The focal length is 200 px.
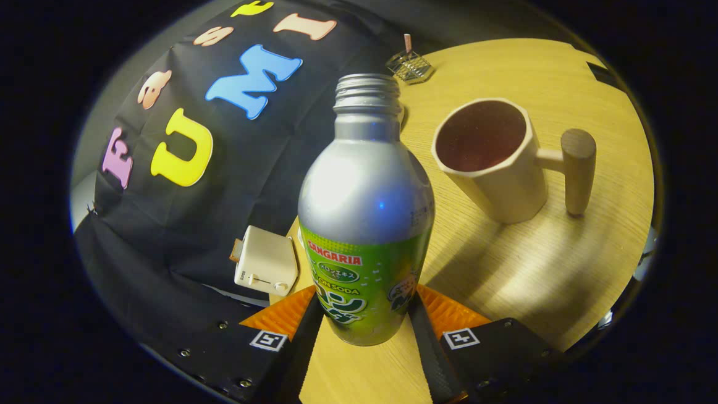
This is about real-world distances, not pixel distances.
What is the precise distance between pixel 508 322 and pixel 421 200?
0.087m

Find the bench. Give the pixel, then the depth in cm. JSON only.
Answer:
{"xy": [521, 273], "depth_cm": 13.4}

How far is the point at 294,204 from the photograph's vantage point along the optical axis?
77.9 centimetres

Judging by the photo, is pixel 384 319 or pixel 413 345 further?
pixel 413 345

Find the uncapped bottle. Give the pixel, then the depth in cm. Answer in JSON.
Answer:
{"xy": [366, 225], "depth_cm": 7.2}

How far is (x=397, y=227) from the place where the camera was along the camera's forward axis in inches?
2.90

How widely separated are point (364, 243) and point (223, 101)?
0.857 metres

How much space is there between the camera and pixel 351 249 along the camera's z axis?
7.6 cm

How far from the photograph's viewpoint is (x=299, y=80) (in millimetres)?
629

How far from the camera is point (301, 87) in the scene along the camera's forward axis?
64.3cm

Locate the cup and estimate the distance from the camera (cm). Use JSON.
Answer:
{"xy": [489, 155], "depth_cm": 17.3}

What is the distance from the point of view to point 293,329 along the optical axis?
0.082m

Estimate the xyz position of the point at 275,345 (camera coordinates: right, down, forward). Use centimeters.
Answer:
(-3.8, 7.1, 6.0)

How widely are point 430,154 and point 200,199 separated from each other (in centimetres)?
82.5

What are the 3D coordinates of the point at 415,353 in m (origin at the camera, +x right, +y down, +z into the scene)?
(0.064, 0.204, 0.166)

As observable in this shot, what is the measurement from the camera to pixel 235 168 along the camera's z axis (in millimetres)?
659

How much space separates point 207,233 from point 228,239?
0.105 m

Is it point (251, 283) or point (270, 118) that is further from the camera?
point (270, 118)

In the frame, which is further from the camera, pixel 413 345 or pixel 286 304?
pixel 413 345

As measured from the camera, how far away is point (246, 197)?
0.706 meters
